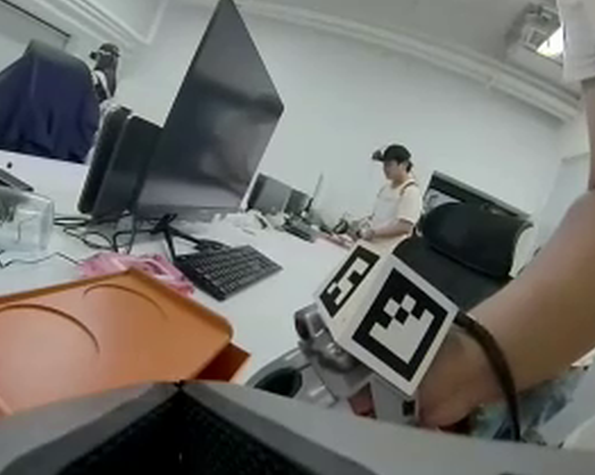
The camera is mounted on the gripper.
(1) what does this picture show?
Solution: a tilted view of an office desk with computer gear and an orange tray, with an arm near a marker-covered device and a person in a cap in the background.
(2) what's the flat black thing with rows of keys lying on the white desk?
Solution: a computer keyboard
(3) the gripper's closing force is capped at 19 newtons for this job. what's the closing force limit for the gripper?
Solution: the closing force is capped at 19 newtons.
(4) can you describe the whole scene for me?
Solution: it's a bright office with white walls and a long white desk holding monitors, a keyboard and an orange tray. someone's arm reaches in from the right beside a device with black and white square markers. a person in a dark cap and light top stands further back, and there are office chairs around.
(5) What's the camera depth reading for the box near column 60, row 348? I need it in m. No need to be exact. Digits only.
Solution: 0.2
